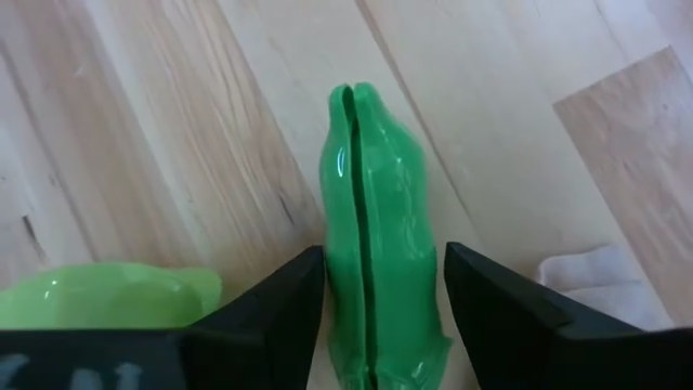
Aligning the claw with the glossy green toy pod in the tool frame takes 0.004m left and 0.015m up.
